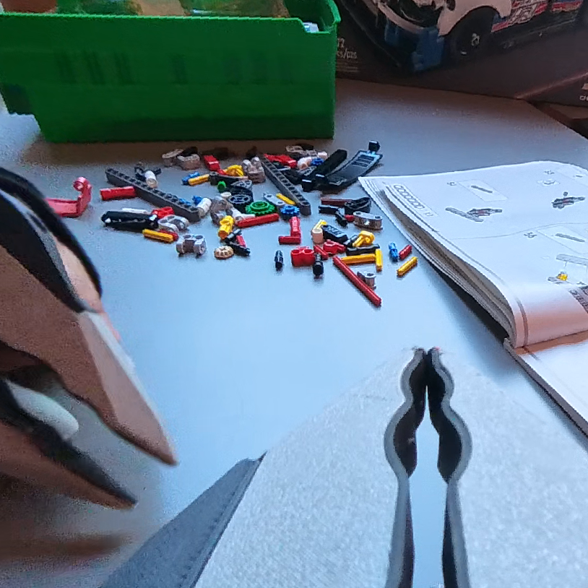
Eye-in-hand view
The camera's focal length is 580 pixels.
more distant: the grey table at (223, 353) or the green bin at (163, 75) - The green bin.
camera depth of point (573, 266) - 33.8 cm.
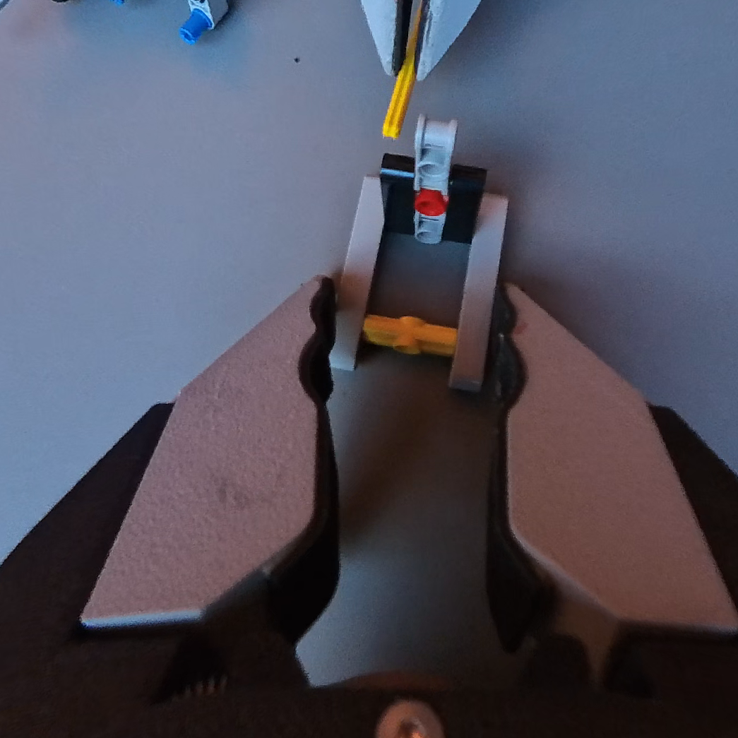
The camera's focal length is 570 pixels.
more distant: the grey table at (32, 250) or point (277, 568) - The grey table at (32, 250).
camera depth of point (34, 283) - 15.6 cm.
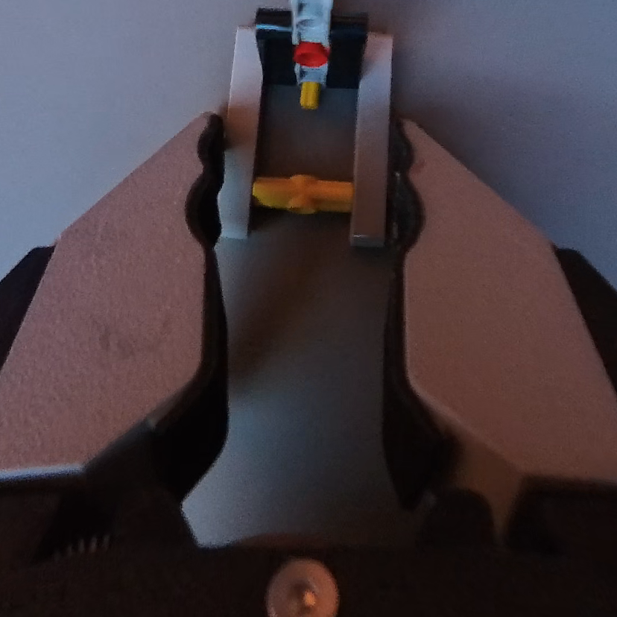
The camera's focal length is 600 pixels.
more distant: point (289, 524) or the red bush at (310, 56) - Point (289, 524).
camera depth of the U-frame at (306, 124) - 14.9 cm.
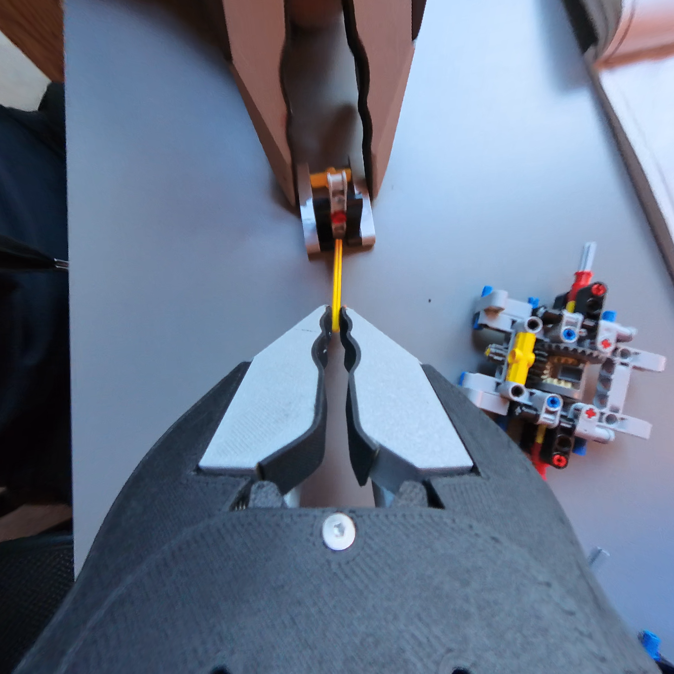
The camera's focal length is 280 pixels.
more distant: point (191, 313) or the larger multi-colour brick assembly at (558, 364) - Point (191, 313).
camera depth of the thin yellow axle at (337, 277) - 15.0 cm.
